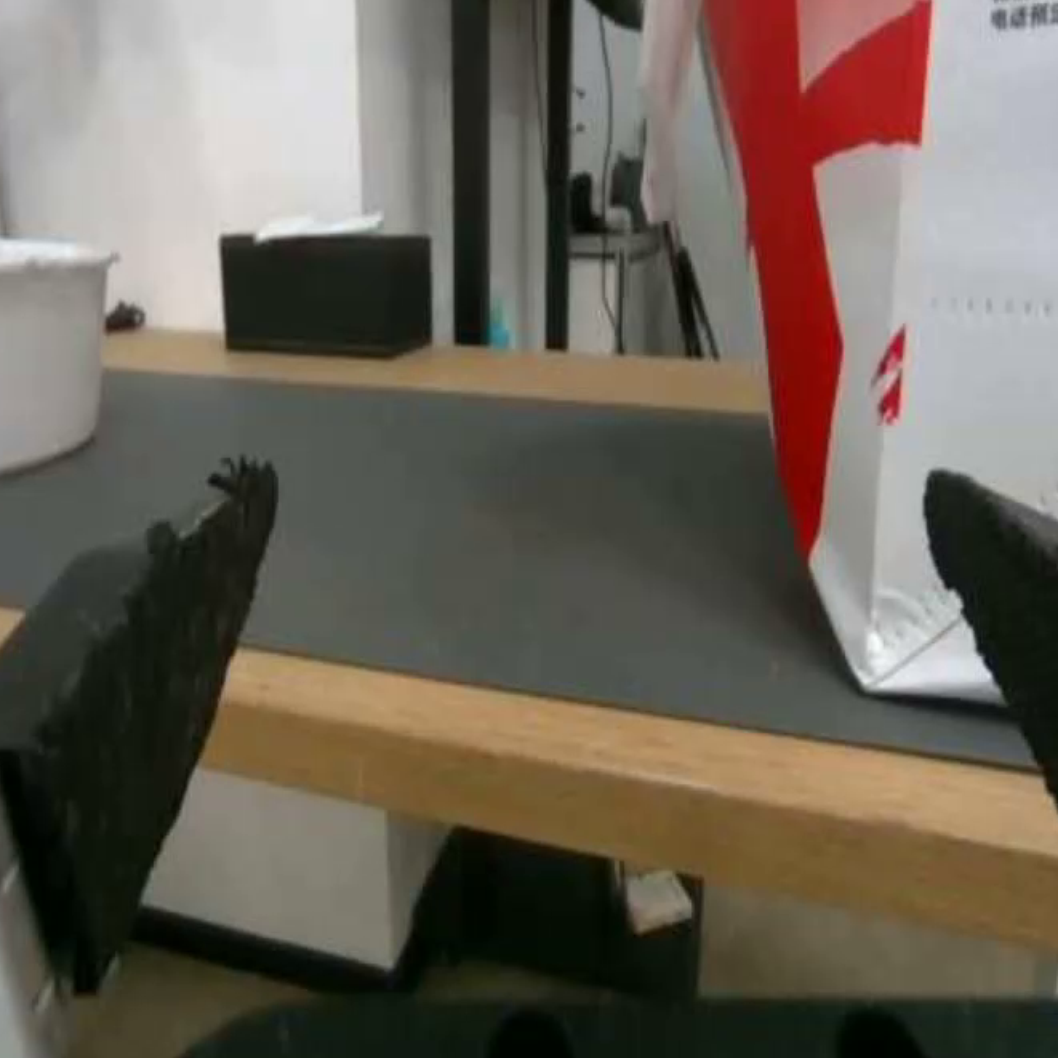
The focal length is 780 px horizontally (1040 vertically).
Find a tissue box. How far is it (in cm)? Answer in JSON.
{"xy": [343, 292], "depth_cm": 82.5}
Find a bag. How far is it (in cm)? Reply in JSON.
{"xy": [1015, 135], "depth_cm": 23.3}
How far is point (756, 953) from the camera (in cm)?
123.8
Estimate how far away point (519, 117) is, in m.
1.482
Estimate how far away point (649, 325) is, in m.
2.673
